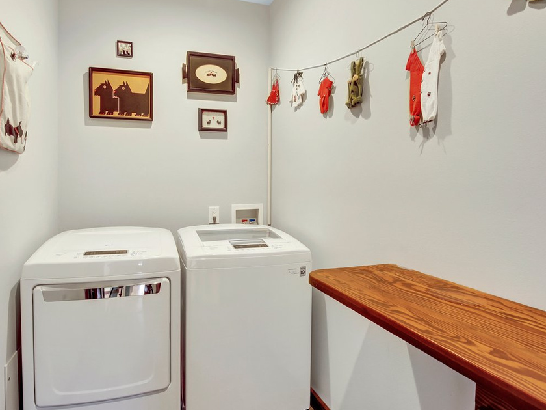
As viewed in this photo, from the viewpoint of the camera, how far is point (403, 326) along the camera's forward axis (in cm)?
71

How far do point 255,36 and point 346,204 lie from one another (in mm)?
1621

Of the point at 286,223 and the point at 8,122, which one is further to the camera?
the point at 286,223

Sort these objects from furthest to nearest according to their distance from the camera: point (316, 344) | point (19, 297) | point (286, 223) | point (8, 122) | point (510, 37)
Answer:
point (286, 223) > point (316, 344) > point (19, 297) > point (8, 122) > point (510, 37)

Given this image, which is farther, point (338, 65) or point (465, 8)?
point (338, 65)

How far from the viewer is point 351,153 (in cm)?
155

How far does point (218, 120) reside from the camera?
92.8 inches

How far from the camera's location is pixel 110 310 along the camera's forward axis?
140 cm

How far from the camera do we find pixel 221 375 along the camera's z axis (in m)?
1.57

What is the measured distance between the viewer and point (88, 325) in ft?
4.50

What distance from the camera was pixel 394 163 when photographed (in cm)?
129

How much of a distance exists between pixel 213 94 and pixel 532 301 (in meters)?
2.13

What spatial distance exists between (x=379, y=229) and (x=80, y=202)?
6.10ft

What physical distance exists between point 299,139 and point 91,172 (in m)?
1.38

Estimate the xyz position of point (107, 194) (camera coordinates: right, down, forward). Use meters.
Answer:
(-1.12, -0.07, 2.13)

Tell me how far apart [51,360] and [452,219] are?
1.67m

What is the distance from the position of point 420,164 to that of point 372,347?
2.58 feet

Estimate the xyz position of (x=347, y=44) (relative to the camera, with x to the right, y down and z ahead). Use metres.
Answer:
(0.36, -0.77, 1.57)

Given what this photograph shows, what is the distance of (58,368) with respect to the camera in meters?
1.36

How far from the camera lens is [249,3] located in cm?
242

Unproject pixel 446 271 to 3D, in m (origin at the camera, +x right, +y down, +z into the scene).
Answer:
(0.57, 0.22, 1.08)

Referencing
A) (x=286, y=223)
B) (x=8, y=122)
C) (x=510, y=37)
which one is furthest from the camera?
(x=286, y=223)

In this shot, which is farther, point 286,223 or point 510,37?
point 286,223
